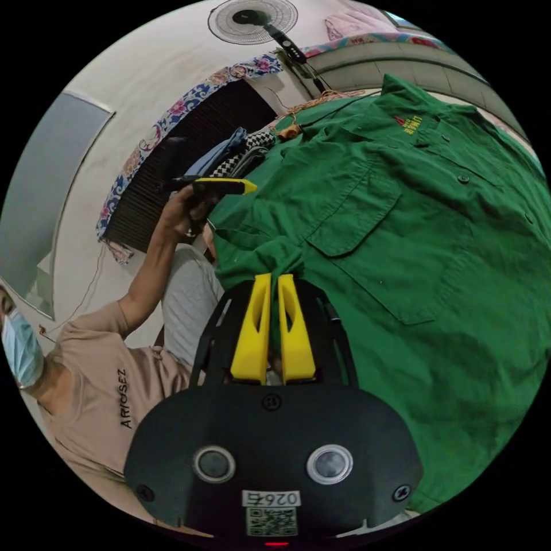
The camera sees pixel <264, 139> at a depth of 29 inches.
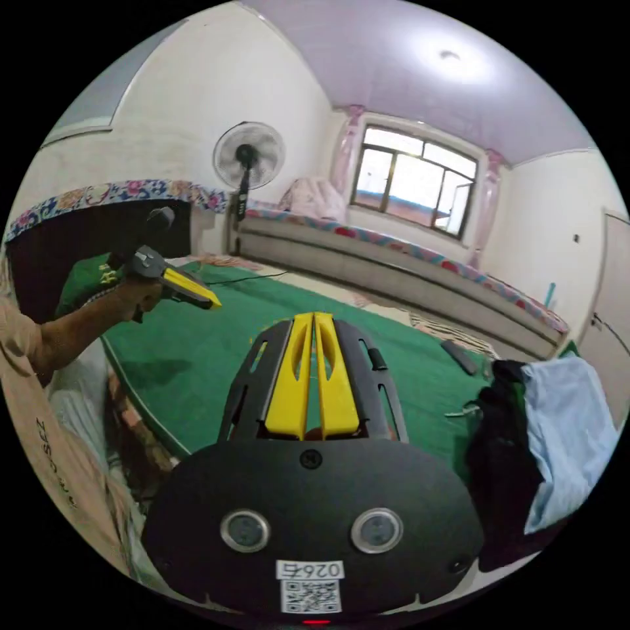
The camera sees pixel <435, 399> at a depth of 20 inches.
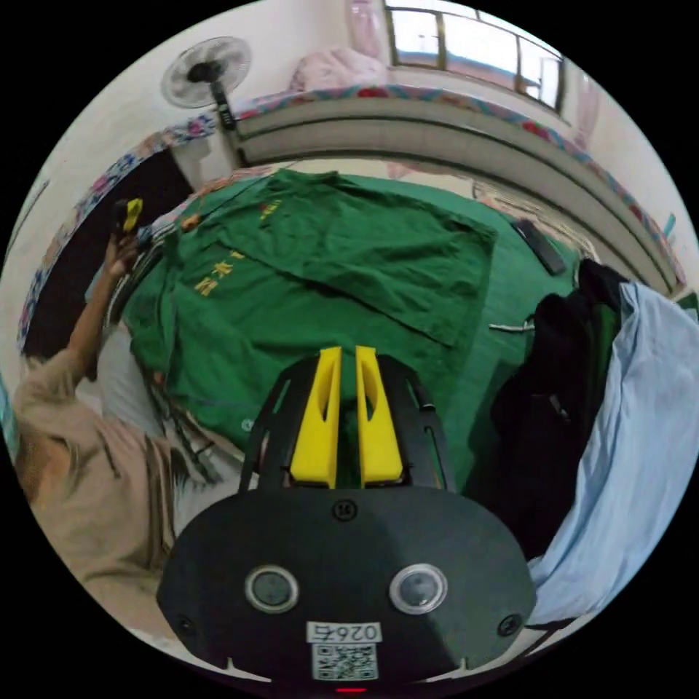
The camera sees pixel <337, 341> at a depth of 19 inches.
